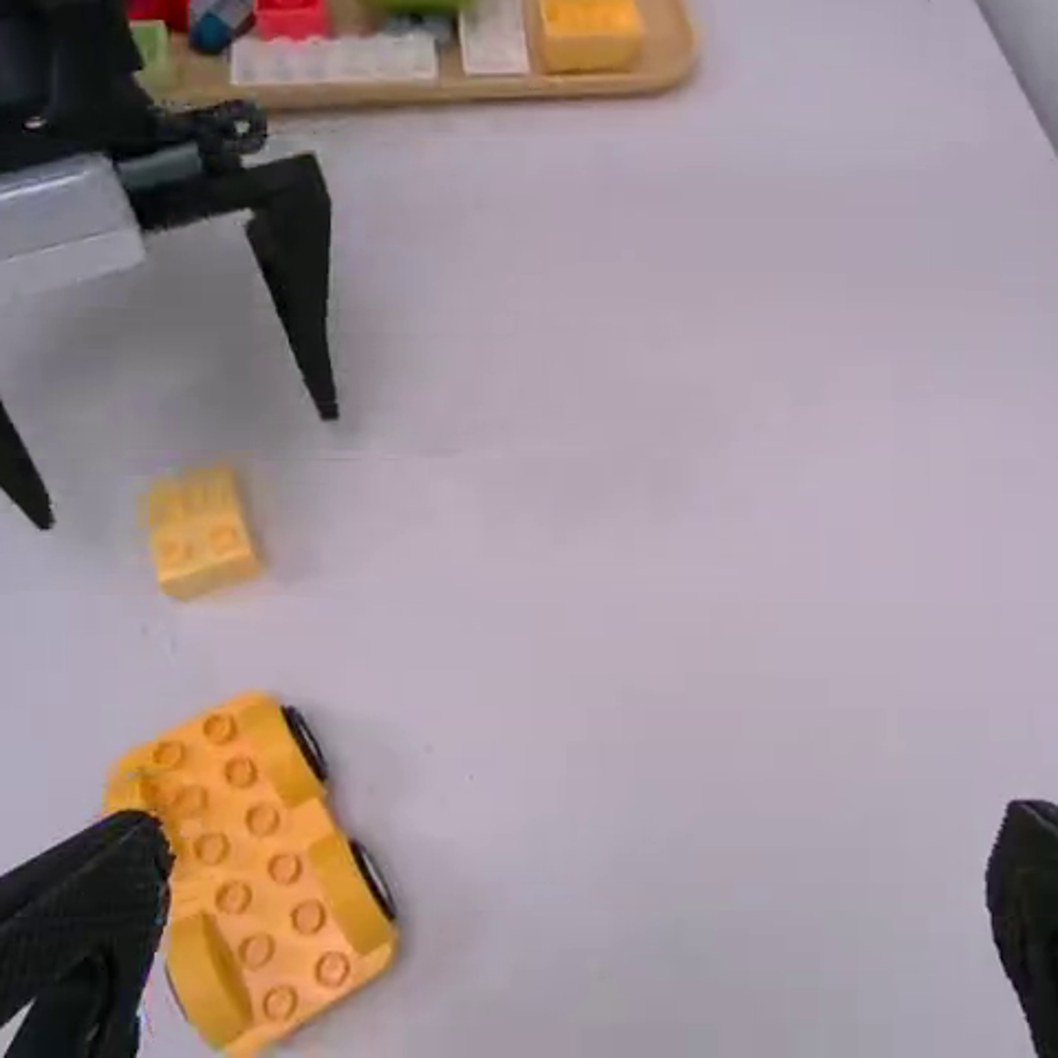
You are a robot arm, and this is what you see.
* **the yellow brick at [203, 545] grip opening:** 3.3 cm.
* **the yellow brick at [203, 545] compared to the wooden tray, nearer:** The yellow brick.
